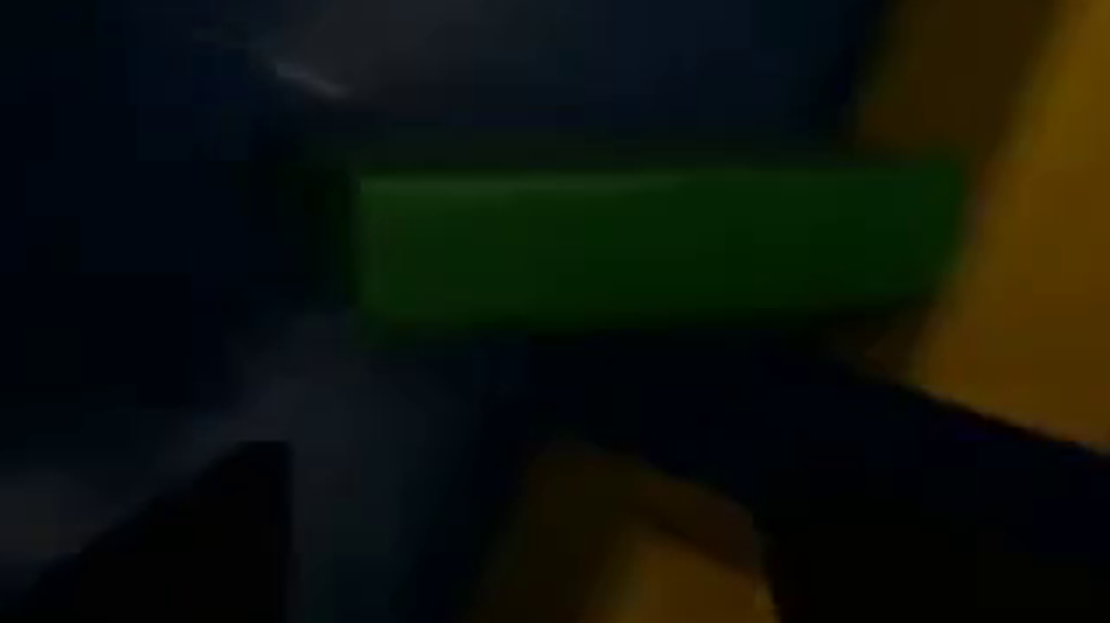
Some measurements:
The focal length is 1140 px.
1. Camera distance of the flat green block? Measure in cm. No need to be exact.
It's roughly 10 centimeters from the lens.
